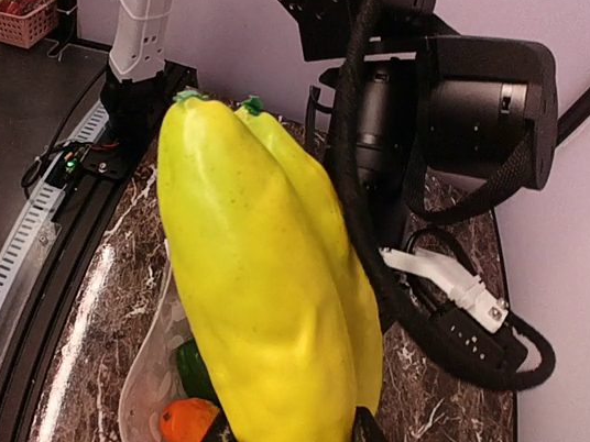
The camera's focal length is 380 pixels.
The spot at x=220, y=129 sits 0.065 m from the camera.
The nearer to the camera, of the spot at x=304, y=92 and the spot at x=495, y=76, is the spot at x=495, y=76.
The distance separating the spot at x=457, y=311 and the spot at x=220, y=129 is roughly 0.150 m.
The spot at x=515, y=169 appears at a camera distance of 0.139 m.
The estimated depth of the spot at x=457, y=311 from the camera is 0.167 m.
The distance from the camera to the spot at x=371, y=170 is 0.189 m.
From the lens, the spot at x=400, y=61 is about 0.182 m away.
